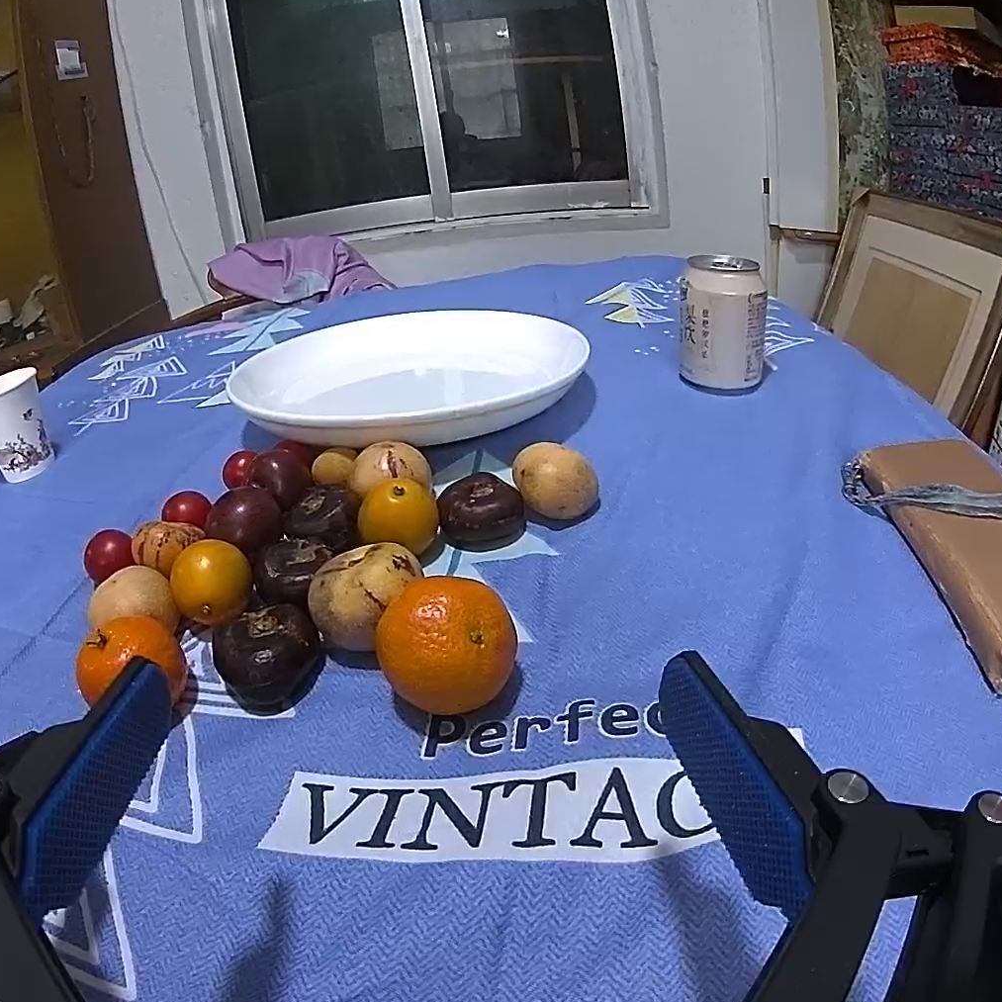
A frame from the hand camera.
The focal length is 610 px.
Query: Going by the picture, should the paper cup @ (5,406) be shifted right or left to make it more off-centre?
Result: Left.
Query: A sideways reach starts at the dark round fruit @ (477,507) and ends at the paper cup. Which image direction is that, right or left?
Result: Left.
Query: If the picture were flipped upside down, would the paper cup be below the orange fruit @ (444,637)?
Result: Yes.
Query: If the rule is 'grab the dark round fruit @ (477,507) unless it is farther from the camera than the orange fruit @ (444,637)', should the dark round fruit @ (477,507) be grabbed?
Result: No.
